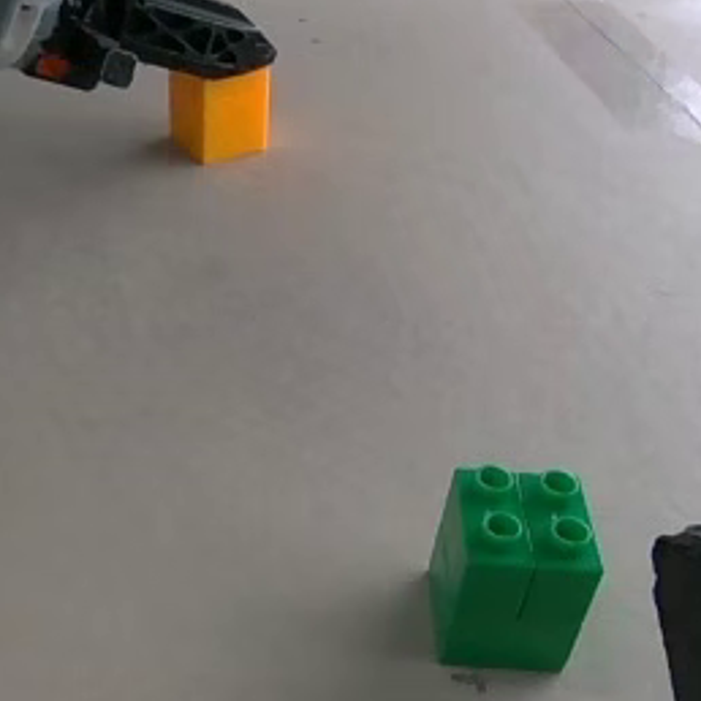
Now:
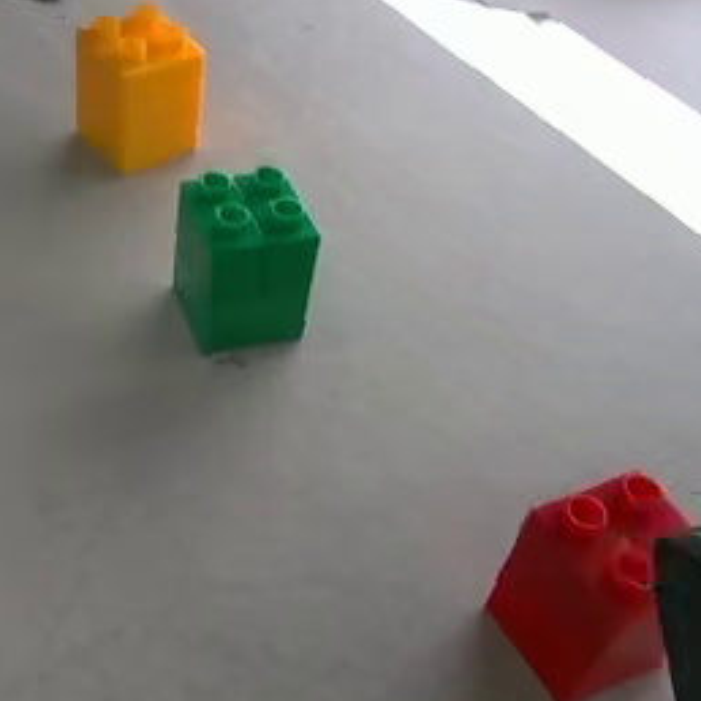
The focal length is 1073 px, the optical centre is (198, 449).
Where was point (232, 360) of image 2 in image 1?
[472, 678]
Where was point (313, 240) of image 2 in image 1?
[595, 573]
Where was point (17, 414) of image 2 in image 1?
[216, 681]
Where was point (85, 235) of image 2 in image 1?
[350, 488]
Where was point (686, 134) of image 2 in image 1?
out of view
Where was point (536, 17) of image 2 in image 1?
out of view
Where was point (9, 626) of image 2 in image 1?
out of view
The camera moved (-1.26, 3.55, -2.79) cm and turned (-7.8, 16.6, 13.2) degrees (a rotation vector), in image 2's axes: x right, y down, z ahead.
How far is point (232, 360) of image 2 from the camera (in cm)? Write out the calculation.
Match in image 1: (472, 678)
Lens distortion: small
Corrected for the turn = (472, 678) rotated by (7.8, -16.6, -13.2) degrees = (182, 494)
Parallax in y = 494 - 360 = 134 px
Pixels from centre = 494 - 449 = 45 px
Depth = (focal length × move down - pixels from centre × move ahead) / parallax = (1073 × 3.55 - 45 × (-2.79)) / 134 = (3809.15 - (-125.55)) / 134 = 3934.7 / 134 = 29.4 cm
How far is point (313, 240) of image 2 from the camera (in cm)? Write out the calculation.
Match in image 1: (595, 573)
Lens distortion: small
Corrected for the turn = (595, 573) rotated by (7.8, -16.6, -13.2) degrees = (269, 370)
Parallax in y = 370 - 240 = 130 px
Pixels from centre = 370 - 449 = -79 px
Depth = (focal length × move down - pixels from centre × move ahead) / parallax = (1073 × 3.55 - (-79) × (-2.79)) / 130 = (3809.15 - 220.41) / 130 = 3588.74 / 130 = 27.6 cm
